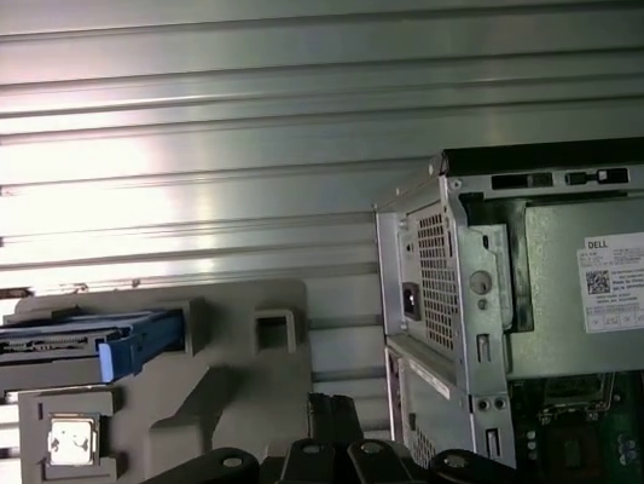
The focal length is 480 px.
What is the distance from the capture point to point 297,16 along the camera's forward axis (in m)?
0.374

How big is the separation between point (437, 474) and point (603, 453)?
0.328 metres

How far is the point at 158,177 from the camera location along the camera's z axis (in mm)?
363

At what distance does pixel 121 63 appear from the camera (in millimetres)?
364

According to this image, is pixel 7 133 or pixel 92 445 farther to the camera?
pixel 7 133

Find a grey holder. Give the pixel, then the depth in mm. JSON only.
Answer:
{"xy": [238, 373], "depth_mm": 354}

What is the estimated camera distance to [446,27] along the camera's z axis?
15.05 inches

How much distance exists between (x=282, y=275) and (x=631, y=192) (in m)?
0.230

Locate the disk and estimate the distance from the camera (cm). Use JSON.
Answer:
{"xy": [47, 350], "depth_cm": 20.4}

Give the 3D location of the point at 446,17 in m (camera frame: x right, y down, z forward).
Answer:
(0.100, -0.180, 0.383)

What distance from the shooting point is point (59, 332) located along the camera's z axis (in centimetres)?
22.3

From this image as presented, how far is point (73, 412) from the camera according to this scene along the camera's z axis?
0.334 metres

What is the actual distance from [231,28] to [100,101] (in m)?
0.117

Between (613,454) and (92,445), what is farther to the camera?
(613,454)

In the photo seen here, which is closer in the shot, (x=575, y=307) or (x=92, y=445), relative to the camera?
(x=575, y=307)

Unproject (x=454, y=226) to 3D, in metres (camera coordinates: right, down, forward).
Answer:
(0.055, -0.006, 0.200)

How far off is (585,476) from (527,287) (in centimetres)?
23.2

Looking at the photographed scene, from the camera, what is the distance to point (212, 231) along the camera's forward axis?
36.4 cm

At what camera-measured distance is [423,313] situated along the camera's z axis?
1.008ft
